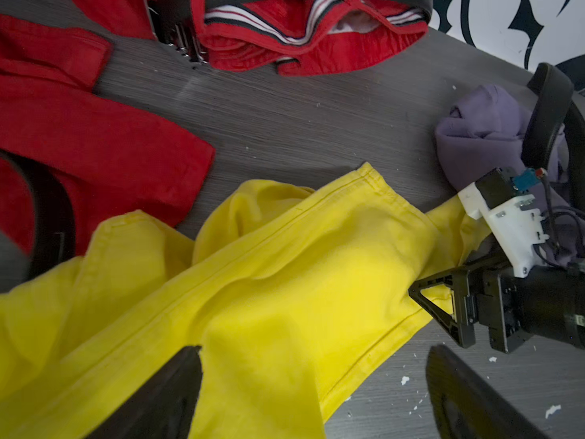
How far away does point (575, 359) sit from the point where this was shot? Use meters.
0.368 m
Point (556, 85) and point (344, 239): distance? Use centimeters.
34.6 cm
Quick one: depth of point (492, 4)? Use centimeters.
43.2 cm
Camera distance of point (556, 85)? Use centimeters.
31.6 cm
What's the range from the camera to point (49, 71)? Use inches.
9.5 in
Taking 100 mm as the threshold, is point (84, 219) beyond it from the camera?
yes
